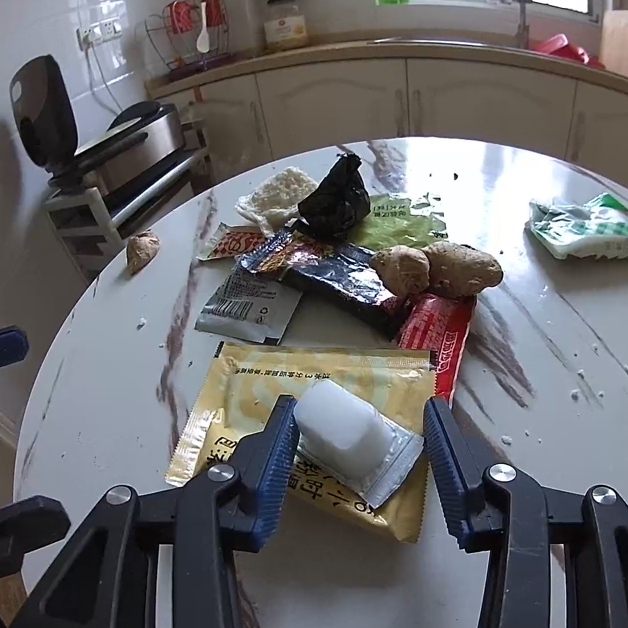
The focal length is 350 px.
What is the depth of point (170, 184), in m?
0.751
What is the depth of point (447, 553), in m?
0.096
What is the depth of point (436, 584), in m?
0.089
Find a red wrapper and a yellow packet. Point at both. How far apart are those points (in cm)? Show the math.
Red wrapper: at (436, 324), depth ~ 15.1 cm
Yellow packet: at (246, 379), depth ~ 13.9 cm
Difference across the image ~ 8.4 cm
Depth difference = 15.1 - 13.9 = 1.2 cm
Distance = sqrt(difference across the image**2 + depth difference**2) = sqrt(8.4**2 + 1.2**2) = 8.5 cm
